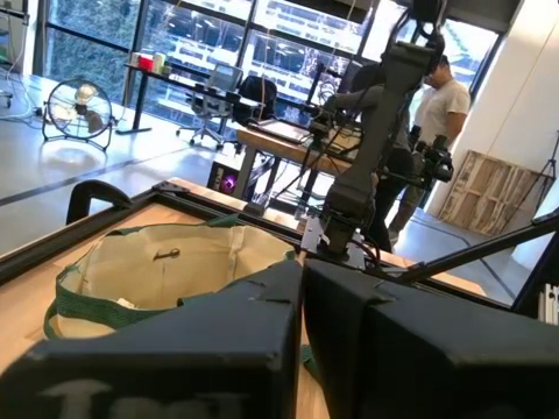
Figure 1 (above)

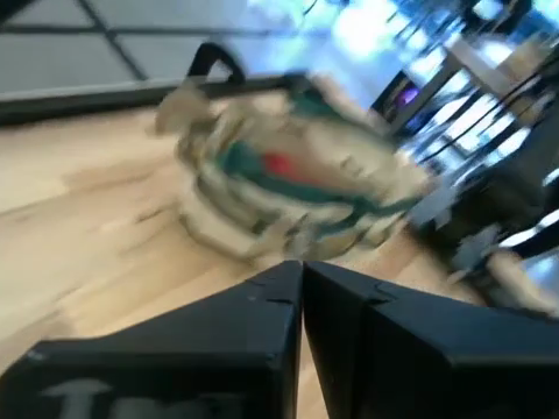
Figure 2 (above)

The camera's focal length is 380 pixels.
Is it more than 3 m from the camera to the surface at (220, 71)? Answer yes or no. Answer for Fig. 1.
yes
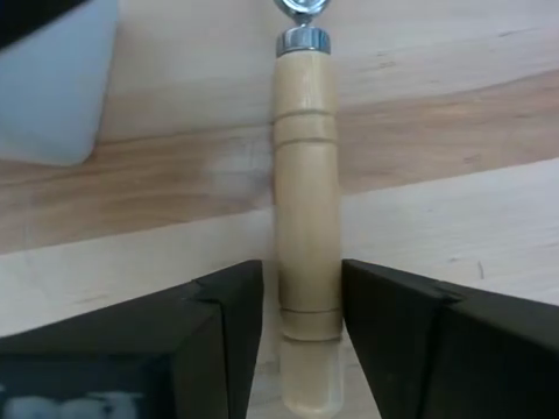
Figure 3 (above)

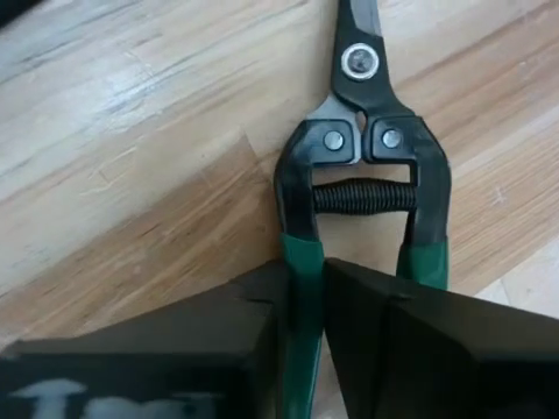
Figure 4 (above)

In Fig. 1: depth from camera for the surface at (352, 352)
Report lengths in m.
About 0.06 m from the camera.
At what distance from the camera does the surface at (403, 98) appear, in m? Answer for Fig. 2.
That's 2.39 m.
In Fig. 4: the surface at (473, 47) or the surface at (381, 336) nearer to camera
It's the surface at (381, 336).
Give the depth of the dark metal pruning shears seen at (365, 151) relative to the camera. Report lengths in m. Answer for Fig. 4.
It's 0.10 m away.
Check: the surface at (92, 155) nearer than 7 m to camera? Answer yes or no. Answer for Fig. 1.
yes
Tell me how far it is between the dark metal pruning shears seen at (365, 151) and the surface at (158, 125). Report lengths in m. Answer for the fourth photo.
Roughly 0.05 m.
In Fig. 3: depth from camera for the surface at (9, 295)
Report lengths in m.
Roughly 0.10 m.
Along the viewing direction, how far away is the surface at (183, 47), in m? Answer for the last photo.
Its depth is about 0.09 m.
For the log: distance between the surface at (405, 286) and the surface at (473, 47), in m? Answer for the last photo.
roughly 0.08 m
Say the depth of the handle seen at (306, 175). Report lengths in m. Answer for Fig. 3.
0.10 m, roughly.
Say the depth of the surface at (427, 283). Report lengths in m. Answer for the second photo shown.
0.53 m.
